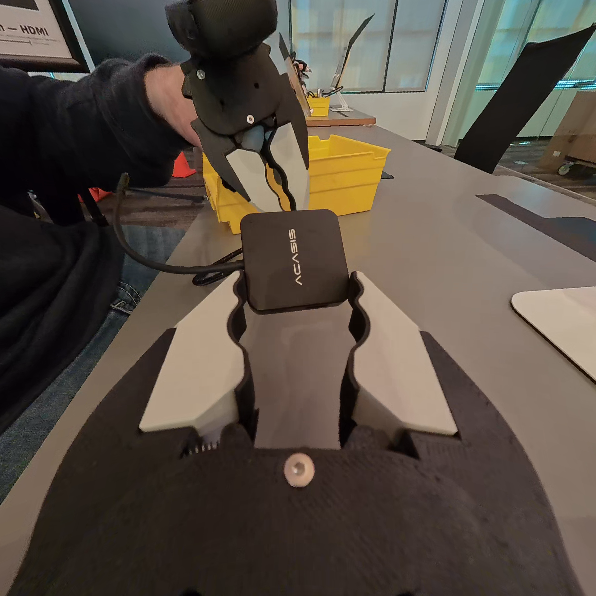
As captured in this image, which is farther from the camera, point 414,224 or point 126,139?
point 414,224

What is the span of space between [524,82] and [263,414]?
142.2 cm

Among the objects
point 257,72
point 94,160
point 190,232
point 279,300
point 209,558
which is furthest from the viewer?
point 190,232

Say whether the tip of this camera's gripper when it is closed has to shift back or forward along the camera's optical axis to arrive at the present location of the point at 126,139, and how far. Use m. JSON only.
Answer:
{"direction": "forward", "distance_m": 0.125}

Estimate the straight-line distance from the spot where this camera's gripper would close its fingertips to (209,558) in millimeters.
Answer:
127

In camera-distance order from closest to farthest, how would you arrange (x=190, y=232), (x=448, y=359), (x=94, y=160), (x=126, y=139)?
(x=448, y=359)
(x=126, y=139)
(x=94, y=160)
(x=190, y=232)

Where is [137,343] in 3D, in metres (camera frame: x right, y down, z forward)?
(-0.153, 0.043, 0.238)

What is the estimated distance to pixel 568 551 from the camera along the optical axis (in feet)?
0.416

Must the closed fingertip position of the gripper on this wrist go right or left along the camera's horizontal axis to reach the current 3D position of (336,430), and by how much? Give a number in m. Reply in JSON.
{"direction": "right", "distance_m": 0.027}

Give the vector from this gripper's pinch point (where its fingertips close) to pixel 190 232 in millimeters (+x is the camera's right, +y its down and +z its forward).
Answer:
(-182, -95, 269)

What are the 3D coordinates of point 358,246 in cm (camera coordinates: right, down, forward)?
(9.1, -7.8, 37.5)

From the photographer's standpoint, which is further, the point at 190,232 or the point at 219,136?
the point at 190,232

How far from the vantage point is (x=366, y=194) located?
17.75 inches

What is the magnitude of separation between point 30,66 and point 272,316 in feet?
2.506

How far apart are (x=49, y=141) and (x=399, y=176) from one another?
0.692 m

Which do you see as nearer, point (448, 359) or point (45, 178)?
point (448, 359)

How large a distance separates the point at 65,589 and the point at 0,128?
432mm

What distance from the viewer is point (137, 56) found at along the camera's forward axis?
2.689 meters

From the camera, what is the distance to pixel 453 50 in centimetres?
382.3

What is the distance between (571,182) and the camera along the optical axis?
108.63 inches

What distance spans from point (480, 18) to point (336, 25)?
2.004 metres

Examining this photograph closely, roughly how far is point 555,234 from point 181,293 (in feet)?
1.831

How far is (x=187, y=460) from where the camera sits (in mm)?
51

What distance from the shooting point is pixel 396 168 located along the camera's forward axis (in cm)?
74.2

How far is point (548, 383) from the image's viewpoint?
0.198 meters

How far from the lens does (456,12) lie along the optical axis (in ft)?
11.929

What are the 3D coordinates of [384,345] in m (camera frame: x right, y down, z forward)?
(0.029, 0.016, 0.084)
